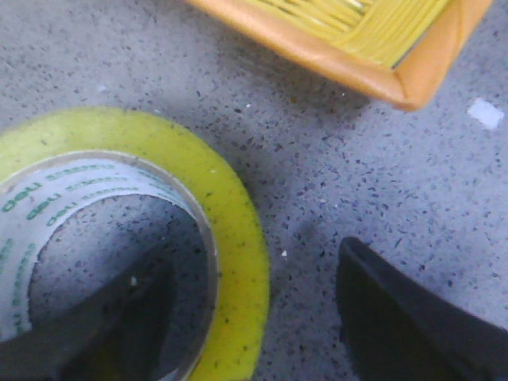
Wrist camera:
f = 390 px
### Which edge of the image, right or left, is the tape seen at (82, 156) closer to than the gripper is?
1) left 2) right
1

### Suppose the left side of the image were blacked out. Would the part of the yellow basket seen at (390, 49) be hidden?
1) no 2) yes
1

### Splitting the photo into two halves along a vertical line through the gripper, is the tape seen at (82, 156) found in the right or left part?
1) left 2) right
1

